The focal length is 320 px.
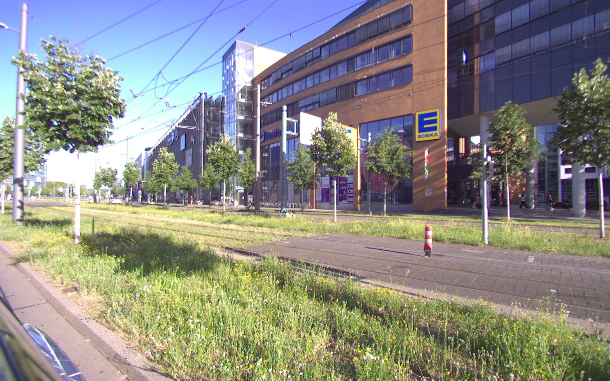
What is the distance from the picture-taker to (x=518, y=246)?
1044 centimetres

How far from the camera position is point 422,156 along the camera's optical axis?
108 feet

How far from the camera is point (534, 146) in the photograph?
21719 millimetres

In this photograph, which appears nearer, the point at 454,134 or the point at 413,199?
the point at 413,199

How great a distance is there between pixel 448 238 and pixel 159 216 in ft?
73.0

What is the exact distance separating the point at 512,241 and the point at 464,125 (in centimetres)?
3028

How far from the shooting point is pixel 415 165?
110ft

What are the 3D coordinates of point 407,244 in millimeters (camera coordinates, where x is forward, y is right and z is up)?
(11115, 3755, -1891)

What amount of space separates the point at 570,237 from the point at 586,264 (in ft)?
10.5

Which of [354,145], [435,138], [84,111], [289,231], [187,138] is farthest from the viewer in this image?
[187,138]

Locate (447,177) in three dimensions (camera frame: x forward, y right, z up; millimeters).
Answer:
(31873, 14802, 1219)

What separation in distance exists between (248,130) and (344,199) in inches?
1150

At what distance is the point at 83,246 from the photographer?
27.5 feet

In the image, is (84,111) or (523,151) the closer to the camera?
(84,111)

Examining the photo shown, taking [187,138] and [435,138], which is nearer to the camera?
[435,138]

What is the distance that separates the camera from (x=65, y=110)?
7801 millimetres

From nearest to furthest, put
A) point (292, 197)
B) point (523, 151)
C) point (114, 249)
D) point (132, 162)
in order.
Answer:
point (114, 249) → point (523, 151) → point (132, 162) → point (292, 197)

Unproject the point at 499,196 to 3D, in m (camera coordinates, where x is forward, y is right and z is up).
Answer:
(37.33, 23.52, -0.81)

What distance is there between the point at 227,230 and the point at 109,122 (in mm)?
7698

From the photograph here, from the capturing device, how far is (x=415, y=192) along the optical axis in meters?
33.4

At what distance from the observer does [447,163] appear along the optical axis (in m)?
32.0

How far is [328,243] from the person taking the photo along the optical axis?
11.1m

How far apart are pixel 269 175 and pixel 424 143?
27.8m
